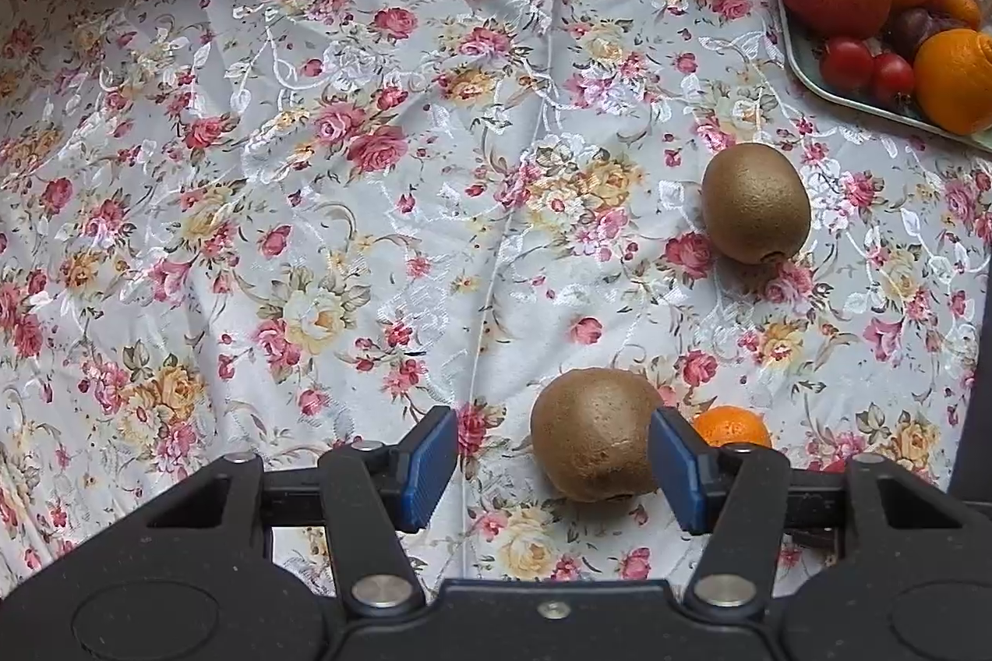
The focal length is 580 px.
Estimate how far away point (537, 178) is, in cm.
27.3
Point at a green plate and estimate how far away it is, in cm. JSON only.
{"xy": [799, 44], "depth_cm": 31.2}
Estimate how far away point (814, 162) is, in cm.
29.3
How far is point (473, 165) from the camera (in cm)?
27.4
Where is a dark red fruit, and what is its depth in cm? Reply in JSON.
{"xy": [847, 61], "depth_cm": 28.9}
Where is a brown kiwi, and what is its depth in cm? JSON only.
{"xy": [591, 417], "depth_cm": 20.4}
